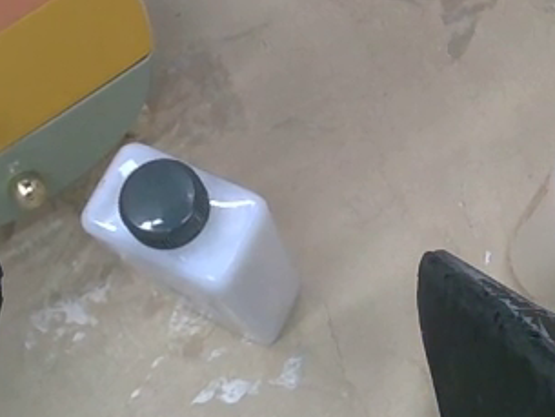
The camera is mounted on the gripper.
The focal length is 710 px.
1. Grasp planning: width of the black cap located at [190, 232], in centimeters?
3.4 centimeters
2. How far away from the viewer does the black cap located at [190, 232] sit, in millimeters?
284 millimeters
